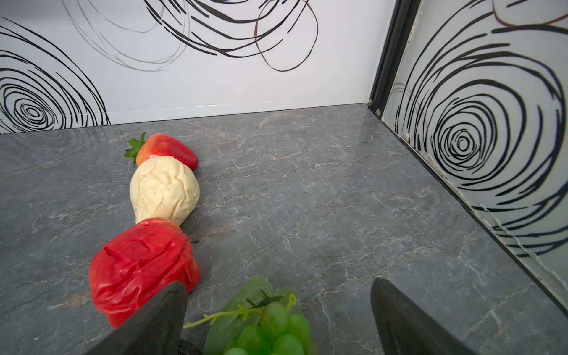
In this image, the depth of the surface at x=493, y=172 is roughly twenty-six centimetres.
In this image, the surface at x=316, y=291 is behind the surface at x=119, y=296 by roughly five centimetres.
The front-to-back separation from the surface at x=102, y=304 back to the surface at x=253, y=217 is eleven centimetres.
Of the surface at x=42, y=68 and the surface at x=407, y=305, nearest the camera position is the surface at x=407, y=305.
